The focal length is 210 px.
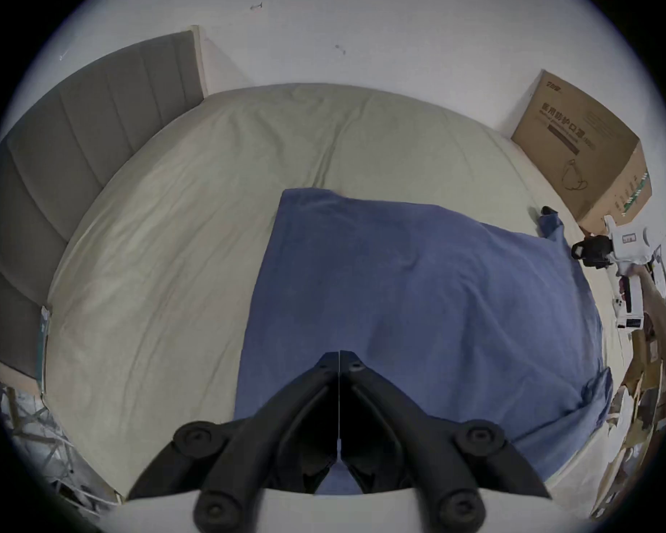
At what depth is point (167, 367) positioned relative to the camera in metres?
0.129

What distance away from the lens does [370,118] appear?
400 millimetres

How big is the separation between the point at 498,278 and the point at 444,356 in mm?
122

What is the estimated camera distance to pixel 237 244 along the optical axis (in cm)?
19.6

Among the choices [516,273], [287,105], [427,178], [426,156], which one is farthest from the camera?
[287,105]

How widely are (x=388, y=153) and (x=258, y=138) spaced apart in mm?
233

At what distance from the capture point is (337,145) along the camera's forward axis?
0.309 meters

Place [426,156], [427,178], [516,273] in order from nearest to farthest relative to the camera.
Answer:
[516,273], [427,178], [426,156]

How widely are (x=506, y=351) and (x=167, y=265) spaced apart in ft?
1.203

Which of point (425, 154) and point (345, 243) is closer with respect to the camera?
point (345, 243)

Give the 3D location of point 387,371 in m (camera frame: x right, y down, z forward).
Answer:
(0.042, 0.082, 0.143)

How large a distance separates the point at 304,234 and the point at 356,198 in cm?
8.5

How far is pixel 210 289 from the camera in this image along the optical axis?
17.0 cm

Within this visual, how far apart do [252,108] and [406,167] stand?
0.441m

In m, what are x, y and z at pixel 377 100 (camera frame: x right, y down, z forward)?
(0.141, -0.539, 0.513)

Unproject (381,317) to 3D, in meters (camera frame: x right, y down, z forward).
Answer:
(0.040, 0.043, 0.165)

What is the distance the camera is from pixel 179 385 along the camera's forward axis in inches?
4.85

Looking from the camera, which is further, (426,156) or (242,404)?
(426,156)

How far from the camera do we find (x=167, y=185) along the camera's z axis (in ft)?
0.804

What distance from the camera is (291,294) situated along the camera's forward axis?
172 millimetres

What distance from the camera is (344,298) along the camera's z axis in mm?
172

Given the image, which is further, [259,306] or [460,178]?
[460,178]

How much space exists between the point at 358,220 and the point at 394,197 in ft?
0.248
